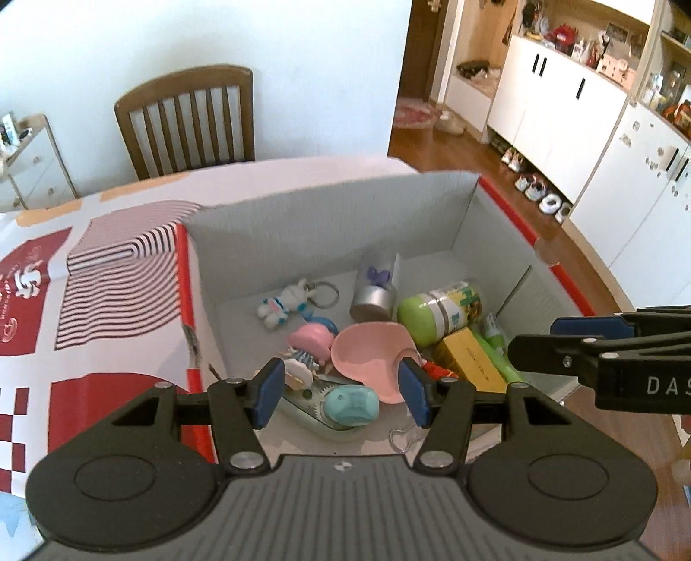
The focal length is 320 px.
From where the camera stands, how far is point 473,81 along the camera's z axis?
82.47 inches

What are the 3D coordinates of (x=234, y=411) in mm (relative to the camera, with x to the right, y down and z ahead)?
(-29, 34, 81)

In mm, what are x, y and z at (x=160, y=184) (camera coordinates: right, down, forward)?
(-275, -157, 419)

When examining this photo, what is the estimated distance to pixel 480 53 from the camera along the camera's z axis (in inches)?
83.18

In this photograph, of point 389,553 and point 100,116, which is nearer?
point 389,553

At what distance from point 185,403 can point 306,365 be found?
0.493 feet

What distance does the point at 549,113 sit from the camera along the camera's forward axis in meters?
1.483

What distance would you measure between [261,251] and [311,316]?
7.0 centimetres

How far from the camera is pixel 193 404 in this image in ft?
0.298

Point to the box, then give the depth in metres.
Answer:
[302, 225], 0.271 metres

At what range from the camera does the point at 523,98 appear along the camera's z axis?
1647 mm

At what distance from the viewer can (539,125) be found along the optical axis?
1603 mm

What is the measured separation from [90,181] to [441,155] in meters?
2.092

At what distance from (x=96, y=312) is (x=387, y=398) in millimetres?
309

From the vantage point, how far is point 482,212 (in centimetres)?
30.0

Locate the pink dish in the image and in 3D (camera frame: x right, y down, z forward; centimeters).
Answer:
(372, 354), at (2.6, 5.7, 27.0)

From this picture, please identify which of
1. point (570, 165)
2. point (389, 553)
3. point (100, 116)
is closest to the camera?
point (389, 553)

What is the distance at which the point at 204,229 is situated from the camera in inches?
9.16

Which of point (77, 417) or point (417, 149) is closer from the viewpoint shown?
point (77, 417)
